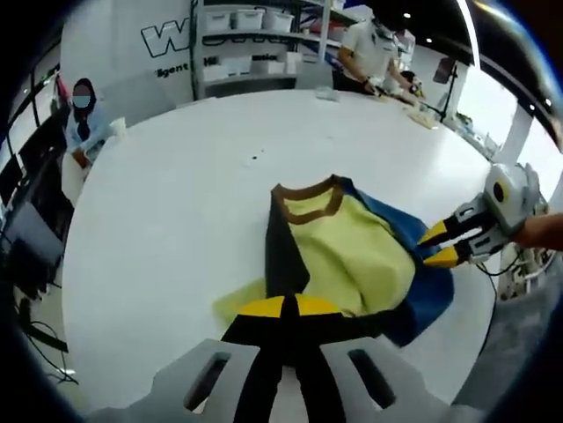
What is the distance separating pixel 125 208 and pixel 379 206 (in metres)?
0.46

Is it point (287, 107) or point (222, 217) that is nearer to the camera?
point (222, 217)

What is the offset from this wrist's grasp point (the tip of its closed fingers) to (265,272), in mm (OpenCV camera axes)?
(-21, 21, 84)

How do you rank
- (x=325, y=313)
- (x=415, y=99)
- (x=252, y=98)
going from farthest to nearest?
(x=415, y=99) > (x=252, y=98) > (x=325, y=313)

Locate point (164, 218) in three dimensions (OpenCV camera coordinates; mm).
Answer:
(-191, 12, 251)

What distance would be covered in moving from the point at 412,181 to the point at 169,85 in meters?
2.52

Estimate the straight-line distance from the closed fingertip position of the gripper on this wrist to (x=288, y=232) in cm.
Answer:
9.6

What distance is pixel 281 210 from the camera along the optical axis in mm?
263

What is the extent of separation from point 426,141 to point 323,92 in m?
0.56

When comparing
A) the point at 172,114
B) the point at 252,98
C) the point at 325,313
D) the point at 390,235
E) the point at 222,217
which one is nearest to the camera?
the point at 325,313

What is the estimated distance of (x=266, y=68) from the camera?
5.687 ft

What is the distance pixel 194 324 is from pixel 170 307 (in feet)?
0.12

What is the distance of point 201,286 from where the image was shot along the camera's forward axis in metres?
0.19

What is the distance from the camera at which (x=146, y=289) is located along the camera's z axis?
6.88 inches

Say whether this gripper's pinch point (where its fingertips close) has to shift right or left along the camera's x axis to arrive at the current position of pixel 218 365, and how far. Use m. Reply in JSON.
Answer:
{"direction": "left", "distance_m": 0.021}

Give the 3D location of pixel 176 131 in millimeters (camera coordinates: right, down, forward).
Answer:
(-333, -243, 466)

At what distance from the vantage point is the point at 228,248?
0.23 meters

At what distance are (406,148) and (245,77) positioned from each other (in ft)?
6.03

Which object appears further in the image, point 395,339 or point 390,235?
point 390,235

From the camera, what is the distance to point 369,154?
0.43m

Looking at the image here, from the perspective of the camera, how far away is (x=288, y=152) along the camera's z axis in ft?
1.30

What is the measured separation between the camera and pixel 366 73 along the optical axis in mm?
1009

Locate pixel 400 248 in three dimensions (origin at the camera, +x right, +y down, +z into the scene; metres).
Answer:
(0.152, 0.049, 0.209)

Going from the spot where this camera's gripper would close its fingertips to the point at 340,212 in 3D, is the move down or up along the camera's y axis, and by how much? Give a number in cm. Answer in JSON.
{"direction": "up", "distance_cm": 4.8}

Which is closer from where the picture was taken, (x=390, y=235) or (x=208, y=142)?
(x=390, y=235)

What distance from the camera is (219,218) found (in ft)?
0.85

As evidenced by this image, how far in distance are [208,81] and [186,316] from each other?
1.96 meters
